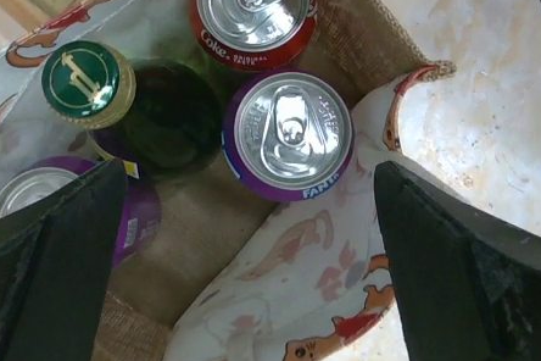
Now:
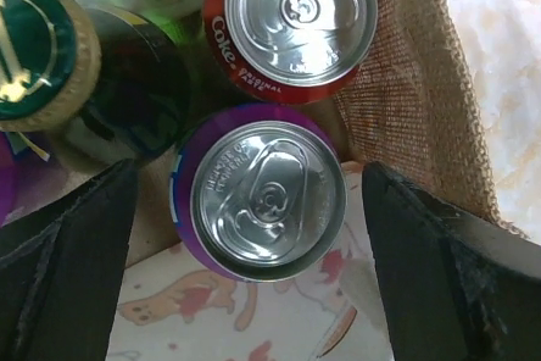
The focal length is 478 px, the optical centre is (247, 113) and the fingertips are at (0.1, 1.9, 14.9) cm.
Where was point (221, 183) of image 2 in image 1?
[255, 135]
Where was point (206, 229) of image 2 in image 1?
[260, 169]
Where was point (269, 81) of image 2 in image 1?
[255, 54]
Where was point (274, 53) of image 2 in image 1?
[249, 34]
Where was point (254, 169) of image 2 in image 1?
[272, 115]
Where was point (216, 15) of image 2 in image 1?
[201, 30]
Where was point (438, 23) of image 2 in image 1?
out of view
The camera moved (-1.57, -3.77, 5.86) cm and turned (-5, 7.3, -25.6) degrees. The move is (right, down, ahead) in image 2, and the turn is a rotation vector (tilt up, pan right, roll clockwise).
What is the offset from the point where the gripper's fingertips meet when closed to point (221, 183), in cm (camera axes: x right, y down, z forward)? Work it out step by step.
In image 1: (255, 135)
Lens distortion: small
Without the rotation = (255, 135) rotated by (5, -7.3, 25.6) degrees = (195, 82)
Parallax in y = 82 - 183 = -101 px
Pixels from centre = 82 - 113 = -31 px
Depth = (focal length · move down - pixels from centre · move ahead) / parallax = (478 · (-3.77) - (-31) · 5.86) / (-101) = (-1802.06 - (-181.66)) / (-101) = -1620.4 / (-101) = 16.0 cm
Right of the camera = (x - centre x) · depth / focal length = (221 - 247) · 16.0 / 478 = -0.9 cm
Down from the camera = (y - centre y) · depth / focal length = (183 - 113) · 16.0 / 478 = 2.3 cm
From the fingertips = (right, down, depth) - fingertips = (-0.9, 2.3, 16.0) - (0.1, 1.9, 14.9) = (-1.0, 0.4, 1.1) cm
If I closed now, would that point be between the fingertips? maybe
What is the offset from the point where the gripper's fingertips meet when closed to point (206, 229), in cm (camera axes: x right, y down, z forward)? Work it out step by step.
In image 1: (260, 169)
Lens distortion: small
Without the rotation = (260, 169) rotated by (5, -7.3, 25.6) degrees = (185, 115)
Parallax in y = 115 - 229 = -114 px
Pixels from centre = 115 - 113 = 2 px
Depth = (focal length · move down - pixels from centre · move ahead) / parallax = (478 · (-3.77) - 2 · 5.86) / (-114) = (-1802.06 - 11.72) / (-114) = -1813.78 / (-114) = 15.9 cm
Right of the camera = (x - centre x) · depth / focal length = (206 - 247) · 15.9 / 478 = -1.4 cm
Down from the camera = (y - centre y) · depth / focal length = (229 - 113) · 15.9 / 478 = 3.9 cm
From the fingertips = (right, down, depth) - fingertips = (-1.4, 3.9, 15.9) - (0.1, 1.9, 14.9) = (-1.5, 2.0, 1.0) cm
If I closed now, would that point be between the fingertips? no
